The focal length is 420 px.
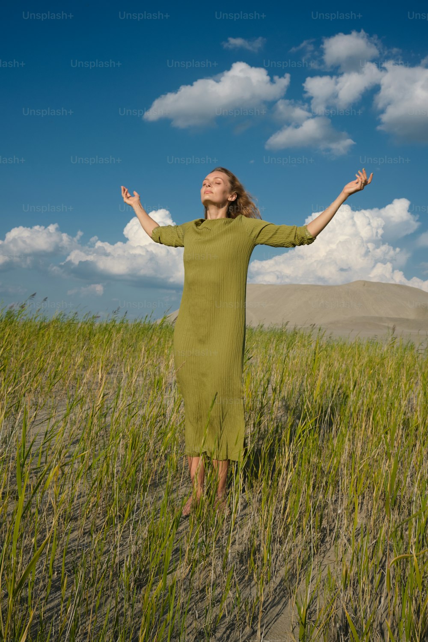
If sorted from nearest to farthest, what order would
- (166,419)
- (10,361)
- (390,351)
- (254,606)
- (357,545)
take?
(254,606) → (357,545) → (166,419) → (10,361) → (390,351)

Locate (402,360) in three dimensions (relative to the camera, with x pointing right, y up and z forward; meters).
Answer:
(2.39, -0.50, 5.35)

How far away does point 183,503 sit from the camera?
5.49 feet

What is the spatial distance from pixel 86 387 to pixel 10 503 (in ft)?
5.03

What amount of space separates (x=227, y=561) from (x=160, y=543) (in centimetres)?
32

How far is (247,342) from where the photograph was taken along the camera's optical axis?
669cm

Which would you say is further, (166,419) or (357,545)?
(166,419)

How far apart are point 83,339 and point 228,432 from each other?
389 centimetres

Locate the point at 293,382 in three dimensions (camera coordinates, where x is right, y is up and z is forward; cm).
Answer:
(69, -53, 362)

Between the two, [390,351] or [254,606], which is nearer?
[254,606]

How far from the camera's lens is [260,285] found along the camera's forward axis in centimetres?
3109

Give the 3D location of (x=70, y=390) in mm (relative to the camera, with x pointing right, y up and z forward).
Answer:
(-1480, -715, 4359)

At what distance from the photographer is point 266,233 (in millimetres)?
2268

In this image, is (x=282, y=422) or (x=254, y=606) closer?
(x=254, y=606)

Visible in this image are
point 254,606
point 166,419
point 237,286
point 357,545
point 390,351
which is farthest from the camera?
point 390,351

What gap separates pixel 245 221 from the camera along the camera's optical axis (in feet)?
7.52

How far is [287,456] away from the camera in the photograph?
2.21m

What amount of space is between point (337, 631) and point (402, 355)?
510 centimetres

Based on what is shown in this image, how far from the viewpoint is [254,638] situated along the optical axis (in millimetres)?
1428

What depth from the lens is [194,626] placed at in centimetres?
143

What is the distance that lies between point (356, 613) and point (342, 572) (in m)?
0.13

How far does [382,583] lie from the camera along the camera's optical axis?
5.71ft

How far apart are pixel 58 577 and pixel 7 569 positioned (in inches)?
10.8
